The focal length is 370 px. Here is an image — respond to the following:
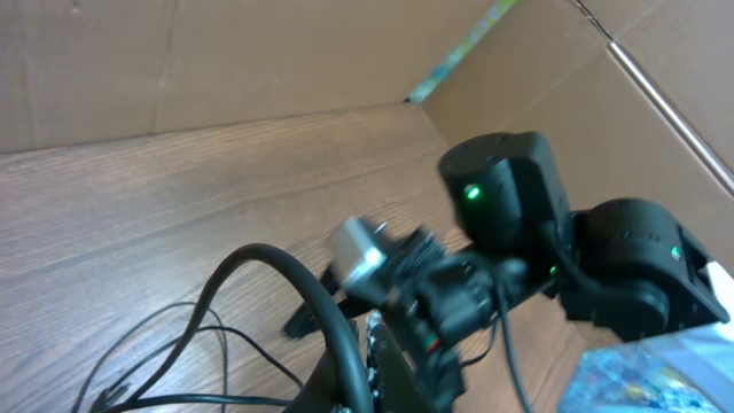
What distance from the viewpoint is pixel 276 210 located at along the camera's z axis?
2.163ft

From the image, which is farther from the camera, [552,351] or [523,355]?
[552,351]

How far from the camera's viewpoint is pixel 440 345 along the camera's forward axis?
23.2 centimetres

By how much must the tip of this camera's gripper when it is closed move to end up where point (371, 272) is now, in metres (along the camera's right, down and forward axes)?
(0.003, 0.002, 0.112)

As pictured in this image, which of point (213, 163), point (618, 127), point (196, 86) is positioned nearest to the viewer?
point (196, 86)

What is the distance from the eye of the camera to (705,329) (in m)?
0.230

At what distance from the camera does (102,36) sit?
0.420 metres

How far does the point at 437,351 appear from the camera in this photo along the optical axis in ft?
0.753

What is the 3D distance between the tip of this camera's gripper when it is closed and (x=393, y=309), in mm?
155

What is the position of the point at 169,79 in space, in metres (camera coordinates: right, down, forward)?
(-0.283, -0.182, 0.526)

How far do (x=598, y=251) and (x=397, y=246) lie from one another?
0.131m

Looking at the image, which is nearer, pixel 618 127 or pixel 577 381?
pixel 618 127

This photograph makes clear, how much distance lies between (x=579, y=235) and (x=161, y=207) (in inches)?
21.35

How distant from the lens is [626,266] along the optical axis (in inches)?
8.73

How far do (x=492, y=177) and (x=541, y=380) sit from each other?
2.510ft

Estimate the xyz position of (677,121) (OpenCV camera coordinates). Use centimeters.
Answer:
(62.1, -17.4, 73.9)

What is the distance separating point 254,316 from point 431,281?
374 millimetres

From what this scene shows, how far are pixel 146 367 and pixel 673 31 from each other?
3.401 ft

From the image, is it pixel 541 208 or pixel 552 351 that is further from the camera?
pixel 552 351

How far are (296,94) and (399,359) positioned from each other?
0.728m

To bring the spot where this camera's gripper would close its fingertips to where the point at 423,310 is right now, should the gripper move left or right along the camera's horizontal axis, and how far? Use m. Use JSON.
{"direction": "right", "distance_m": 0.038}

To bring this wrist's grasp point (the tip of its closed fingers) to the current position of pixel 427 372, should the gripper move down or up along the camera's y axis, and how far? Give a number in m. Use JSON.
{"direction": "down", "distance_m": 0.065}

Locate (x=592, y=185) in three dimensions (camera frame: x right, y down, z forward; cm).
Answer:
(53.2, -5.3, 87.6)

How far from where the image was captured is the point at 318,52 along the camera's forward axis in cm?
66.1

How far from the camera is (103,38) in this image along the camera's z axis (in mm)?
422

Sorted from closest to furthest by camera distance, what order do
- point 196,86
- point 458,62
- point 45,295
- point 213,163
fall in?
point 45,295, point 196,86, point 213,163, point 458,62

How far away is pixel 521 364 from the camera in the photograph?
0.807 metres
